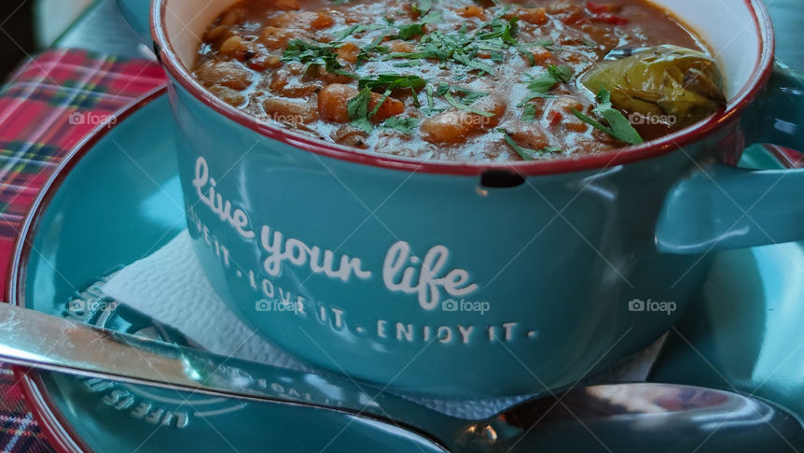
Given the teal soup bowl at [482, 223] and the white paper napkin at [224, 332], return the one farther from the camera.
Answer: the white paper napkin
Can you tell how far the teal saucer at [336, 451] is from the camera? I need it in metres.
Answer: approximately 0.277 metres
